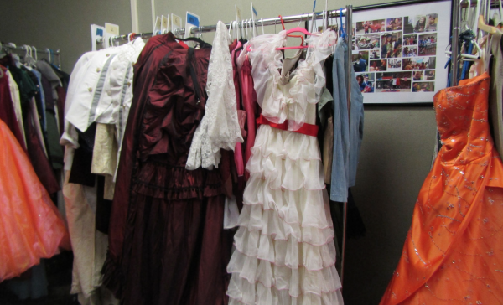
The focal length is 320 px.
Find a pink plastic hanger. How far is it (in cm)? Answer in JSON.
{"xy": [294, 31], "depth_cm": 145.4}
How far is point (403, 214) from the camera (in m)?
1.904
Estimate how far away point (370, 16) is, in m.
1.813
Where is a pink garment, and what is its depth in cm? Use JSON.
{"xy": [239, 115], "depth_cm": 154.1}
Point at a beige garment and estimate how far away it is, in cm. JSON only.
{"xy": [16, 102], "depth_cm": 183.2}
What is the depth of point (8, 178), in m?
1.636
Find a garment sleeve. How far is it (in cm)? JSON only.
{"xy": [340, 129], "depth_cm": 136.0}
